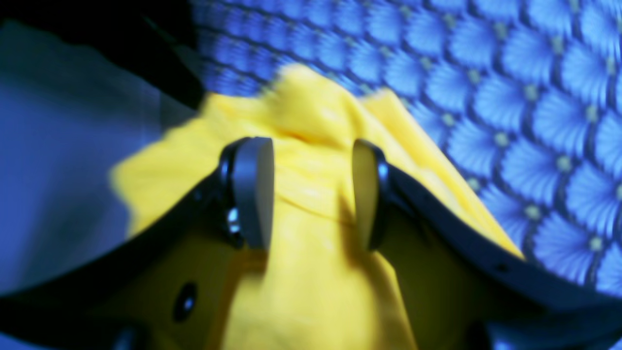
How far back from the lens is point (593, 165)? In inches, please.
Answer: around 4.8 in
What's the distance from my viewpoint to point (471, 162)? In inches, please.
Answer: around 5.6 in
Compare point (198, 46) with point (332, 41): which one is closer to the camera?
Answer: point (332, 41)
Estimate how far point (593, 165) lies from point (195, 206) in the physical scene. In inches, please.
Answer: around 6.7 in
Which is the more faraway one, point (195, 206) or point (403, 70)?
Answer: point (403, 70)
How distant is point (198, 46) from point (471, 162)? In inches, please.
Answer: around 10.0 in
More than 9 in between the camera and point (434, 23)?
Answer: no
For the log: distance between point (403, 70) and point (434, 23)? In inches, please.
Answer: around 1.2 in
